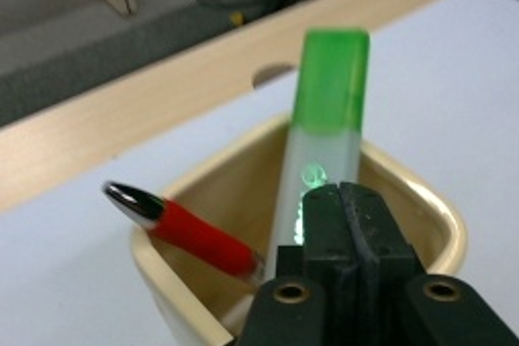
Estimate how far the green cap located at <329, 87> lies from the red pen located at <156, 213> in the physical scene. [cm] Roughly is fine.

7

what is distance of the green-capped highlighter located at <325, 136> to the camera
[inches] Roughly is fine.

6

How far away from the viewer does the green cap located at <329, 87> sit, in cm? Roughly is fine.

15

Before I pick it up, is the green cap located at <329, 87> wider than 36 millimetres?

no

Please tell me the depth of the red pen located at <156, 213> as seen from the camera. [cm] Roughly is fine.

12

